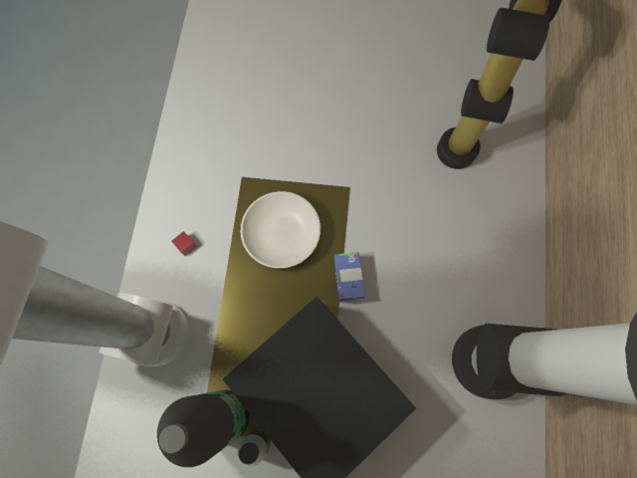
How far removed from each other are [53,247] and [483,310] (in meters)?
1.42

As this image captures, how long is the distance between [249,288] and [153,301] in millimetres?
194

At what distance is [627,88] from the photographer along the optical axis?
71.5 cm

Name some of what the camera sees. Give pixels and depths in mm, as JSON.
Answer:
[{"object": "bowl", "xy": [280, 229], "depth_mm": 941}, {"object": "box", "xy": [318, 394], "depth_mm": 772}, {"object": "block", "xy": [184, 243], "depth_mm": 909}]

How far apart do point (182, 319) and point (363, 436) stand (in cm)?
37.6

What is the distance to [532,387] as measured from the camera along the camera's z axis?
2.241 feet

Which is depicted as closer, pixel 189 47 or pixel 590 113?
pixel 590 113

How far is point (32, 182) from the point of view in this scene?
169.2 cm

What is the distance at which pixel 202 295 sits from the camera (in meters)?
0.91

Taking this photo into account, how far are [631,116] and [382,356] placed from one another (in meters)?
0.55

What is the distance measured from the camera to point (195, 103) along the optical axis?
1.02 metres

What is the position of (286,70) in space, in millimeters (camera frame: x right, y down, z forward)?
(-70, -367, 1044)

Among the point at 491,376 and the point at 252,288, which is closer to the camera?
the point at 491,376

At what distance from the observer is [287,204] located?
37.18 inches

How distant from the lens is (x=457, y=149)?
3.066ft

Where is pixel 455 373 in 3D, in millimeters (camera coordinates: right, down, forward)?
(246, 243, 863)

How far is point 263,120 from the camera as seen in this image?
101.1 centimetres

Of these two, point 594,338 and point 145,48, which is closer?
point 594,338
